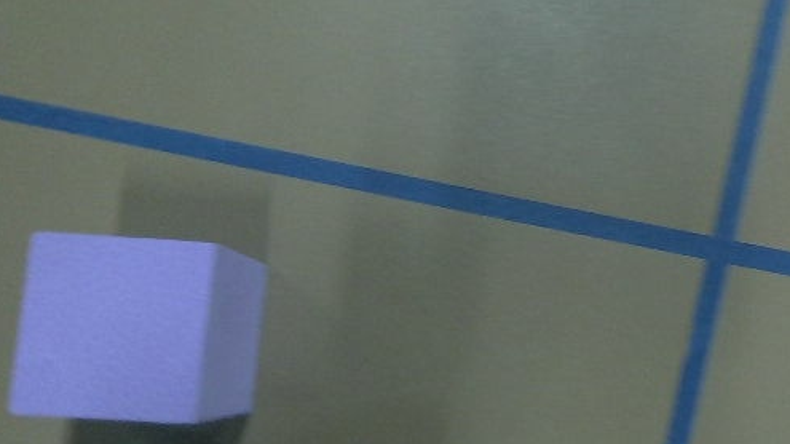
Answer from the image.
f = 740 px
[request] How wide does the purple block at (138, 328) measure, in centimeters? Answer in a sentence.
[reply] The purple block at (138, 328) is approximately 8.2 centimeters in width.
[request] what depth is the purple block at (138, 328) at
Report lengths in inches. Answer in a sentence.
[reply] The range from the camera to the purple block at (138, 328) is 9.5 inches.
